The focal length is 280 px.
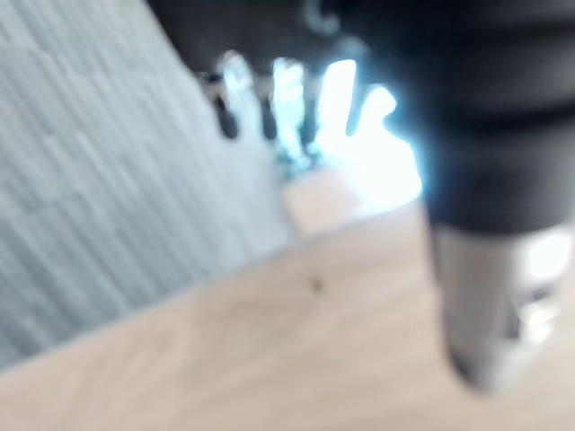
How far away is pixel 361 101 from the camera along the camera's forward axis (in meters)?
0.119

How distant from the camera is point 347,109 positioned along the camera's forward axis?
12.6 cm

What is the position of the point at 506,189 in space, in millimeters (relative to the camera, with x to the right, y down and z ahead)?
(44, -9, 58)

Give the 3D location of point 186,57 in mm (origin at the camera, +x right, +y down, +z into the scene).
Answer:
(-35, -56, 91)

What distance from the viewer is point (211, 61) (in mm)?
91

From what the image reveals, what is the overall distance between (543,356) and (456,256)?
0.151m

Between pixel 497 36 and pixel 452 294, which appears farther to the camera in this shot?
pixel 452 294

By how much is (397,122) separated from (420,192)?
3.0 centimetres

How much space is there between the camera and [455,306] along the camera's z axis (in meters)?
0.085

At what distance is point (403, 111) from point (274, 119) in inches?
4.49

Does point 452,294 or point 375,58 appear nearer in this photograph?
point 375,58

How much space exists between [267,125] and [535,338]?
15.3 cm

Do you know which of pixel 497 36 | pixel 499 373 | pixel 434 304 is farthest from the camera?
pixel 434 304

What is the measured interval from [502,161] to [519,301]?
4.2 cm

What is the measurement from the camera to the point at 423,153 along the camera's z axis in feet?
0.206

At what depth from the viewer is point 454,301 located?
0.084 meters

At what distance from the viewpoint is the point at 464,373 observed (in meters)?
0.104

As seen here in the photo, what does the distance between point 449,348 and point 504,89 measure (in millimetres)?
85

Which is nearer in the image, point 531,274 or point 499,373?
point 531,274

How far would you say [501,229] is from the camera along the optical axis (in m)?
0.063

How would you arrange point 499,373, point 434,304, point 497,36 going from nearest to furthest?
point 497,36 → point 499,373 → point 434,304

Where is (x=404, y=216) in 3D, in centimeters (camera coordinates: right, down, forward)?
(7.2, -1.0, 18.4)

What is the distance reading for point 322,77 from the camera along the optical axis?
126 millimetres
